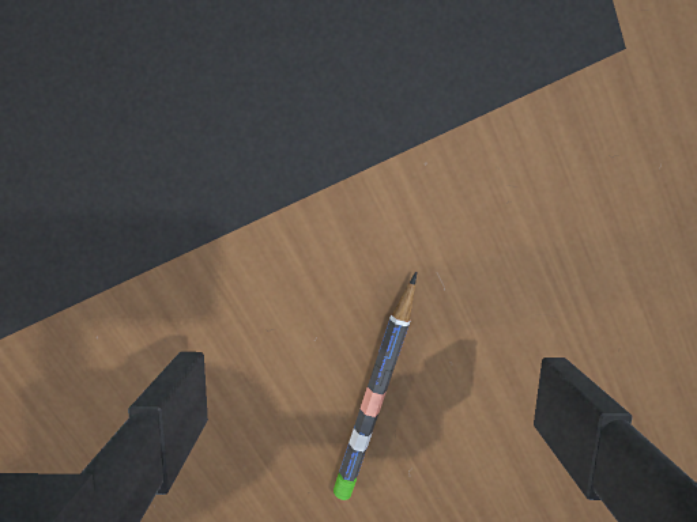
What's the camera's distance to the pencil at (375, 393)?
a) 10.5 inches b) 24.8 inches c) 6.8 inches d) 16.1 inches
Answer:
c
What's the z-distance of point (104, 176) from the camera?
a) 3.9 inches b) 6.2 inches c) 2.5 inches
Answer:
b
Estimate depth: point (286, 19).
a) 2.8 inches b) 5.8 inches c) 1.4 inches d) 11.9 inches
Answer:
b
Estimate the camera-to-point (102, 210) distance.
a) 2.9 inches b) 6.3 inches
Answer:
b
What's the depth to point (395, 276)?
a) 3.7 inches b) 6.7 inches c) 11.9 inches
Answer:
b
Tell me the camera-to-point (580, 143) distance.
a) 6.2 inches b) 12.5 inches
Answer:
a
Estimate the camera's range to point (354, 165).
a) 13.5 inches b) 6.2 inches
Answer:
b
